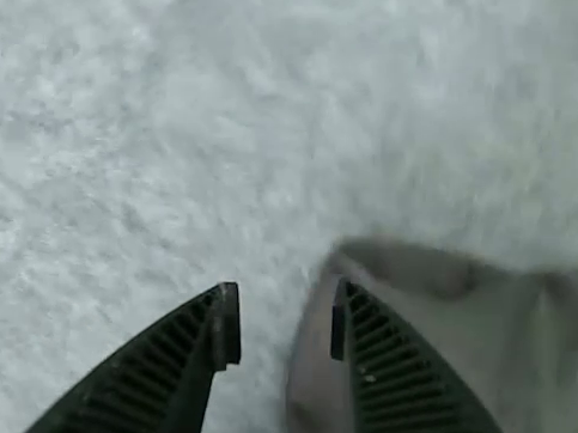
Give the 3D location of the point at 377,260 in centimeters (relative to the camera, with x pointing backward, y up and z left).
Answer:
(-20.8, -1.6, -3.3)

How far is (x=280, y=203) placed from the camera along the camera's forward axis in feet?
0.642

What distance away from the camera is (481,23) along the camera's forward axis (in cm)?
18.8

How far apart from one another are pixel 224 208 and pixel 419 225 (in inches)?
2.88

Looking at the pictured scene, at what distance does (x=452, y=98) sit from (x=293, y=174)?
0.062 m

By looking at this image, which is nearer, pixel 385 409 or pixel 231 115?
pixel 385 409

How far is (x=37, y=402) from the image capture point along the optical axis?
0.202 m

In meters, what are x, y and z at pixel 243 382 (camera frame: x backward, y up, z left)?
(-0.214, -0.065, 0.018)

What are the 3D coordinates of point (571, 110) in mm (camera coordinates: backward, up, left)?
(-202, 38, -102)

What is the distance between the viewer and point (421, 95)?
0.630 ft

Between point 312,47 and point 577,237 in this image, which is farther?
point 577,237

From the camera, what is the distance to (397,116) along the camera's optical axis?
0.193 m

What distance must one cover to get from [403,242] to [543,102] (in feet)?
0.229

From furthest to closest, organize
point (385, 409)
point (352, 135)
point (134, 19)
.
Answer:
point (352, 135), point (134, 19), point (385, 409)

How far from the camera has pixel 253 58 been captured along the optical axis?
0.180m

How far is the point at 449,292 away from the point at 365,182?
56 millimetres

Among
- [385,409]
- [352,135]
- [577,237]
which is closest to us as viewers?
[385,409]

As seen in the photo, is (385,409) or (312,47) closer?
(385,409)

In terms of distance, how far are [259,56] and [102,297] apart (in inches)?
4.02

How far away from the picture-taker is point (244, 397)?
21.6cm

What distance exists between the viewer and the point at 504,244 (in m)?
0.214

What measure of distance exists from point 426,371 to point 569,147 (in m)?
0.143

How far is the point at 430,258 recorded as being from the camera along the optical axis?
211 millimetres
